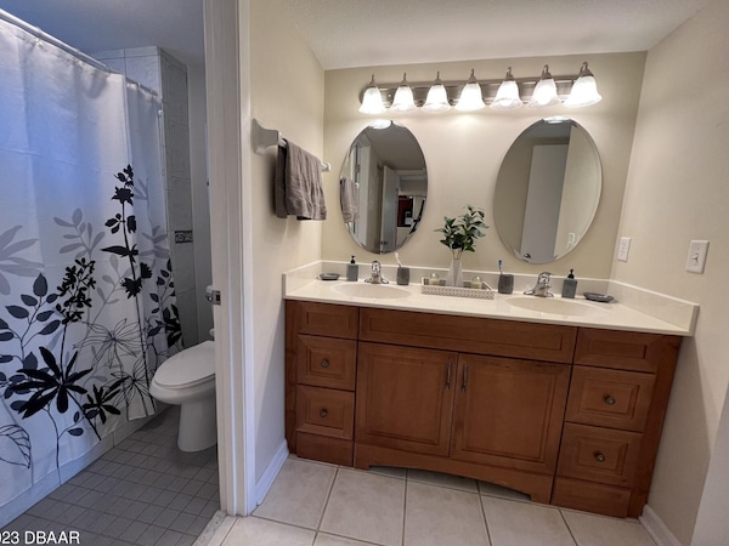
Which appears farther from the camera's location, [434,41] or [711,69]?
[434,41]

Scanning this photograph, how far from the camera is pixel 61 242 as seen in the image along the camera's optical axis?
1.44m

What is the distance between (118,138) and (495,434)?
2331mm

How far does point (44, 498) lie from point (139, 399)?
512 millimetres

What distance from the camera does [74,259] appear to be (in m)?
1.50

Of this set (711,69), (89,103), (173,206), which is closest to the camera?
(711,69)

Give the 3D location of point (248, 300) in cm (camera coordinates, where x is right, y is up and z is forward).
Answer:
(-44, -10, 126)

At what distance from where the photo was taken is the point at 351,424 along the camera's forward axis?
1.63 meters

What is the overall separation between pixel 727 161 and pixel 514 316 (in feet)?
2.93

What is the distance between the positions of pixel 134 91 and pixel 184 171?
563 millimetres

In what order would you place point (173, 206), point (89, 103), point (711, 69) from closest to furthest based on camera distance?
1. point (711, 69)
2. point (89, 103)
3. point (173, 206)

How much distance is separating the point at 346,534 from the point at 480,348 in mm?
926

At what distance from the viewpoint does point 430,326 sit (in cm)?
150

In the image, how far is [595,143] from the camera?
5.83ft

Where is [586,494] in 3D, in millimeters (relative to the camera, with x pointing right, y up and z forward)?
(965, -965, 1468)

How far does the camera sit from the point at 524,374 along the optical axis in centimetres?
145

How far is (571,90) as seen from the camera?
171cm

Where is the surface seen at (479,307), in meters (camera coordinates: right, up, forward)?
(0.52, -0.16, 1.53)

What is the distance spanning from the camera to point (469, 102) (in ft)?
5.84

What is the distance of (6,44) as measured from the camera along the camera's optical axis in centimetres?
121

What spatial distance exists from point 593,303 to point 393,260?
107cm

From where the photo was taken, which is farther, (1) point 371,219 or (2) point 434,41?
(1) point 371,219

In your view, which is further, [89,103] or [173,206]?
[173,206]
